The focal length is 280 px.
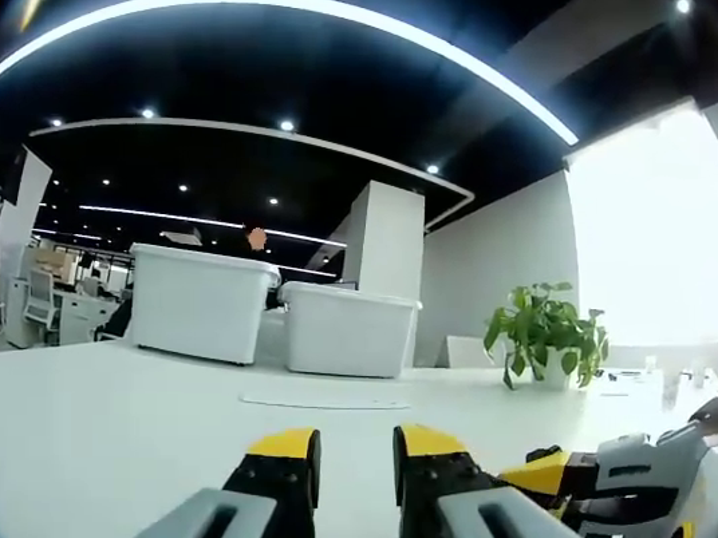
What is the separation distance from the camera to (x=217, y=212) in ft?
15.00

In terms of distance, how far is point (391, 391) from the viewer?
0.61m

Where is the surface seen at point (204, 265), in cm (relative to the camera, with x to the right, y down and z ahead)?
(-39.4, -1.5, 64.6)

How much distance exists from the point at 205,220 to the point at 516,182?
5.08m

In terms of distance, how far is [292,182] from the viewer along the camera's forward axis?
374.6cm

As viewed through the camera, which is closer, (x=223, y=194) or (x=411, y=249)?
(x=411, y=249)

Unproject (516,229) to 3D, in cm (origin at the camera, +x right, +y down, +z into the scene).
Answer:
(177.0, -47.4, 282.3)

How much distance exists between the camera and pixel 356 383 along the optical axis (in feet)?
2.22

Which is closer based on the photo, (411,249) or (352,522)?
(352,522)

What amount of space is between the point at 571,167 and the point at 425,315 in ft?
10.05

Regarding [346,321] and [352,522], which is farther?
[346,321]

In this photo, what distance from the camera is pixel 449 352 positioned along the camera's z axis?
1405mm

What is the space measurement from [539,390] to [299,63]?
2.67m

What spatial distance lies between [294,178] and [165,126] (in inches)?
75.77

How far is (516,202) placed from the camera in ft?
9.44

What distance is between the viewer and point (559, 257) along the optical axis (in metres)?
2.18

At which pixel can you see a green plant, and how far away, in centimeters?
(544, 333), 65.2 centimeters

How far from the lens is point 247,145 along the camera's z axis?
3.00 meters

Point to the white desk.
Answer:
(83, 422)
